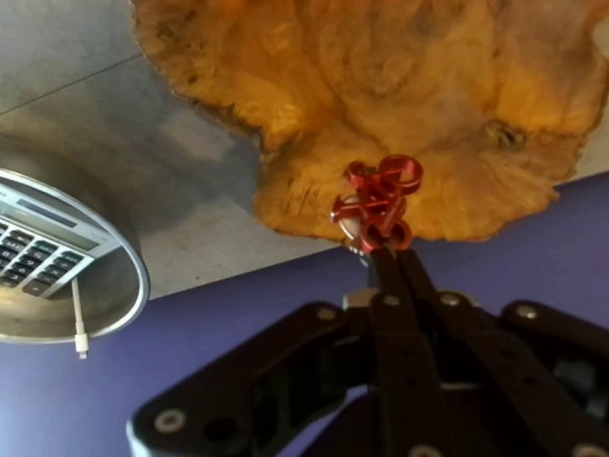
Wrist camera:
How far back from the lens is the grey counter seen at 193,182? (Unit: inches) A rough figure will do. 14 inches
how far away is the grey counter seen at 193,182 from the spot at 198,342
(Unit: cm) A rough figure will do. 18 centimetres
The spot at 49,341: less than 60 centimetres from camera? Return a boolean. true
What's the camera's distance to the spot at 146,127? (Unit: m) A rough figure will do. 0.33 metres
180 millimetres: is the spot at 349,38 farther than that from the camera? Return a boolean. true
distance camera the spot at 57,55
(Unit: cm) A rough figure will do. 29 centimetres
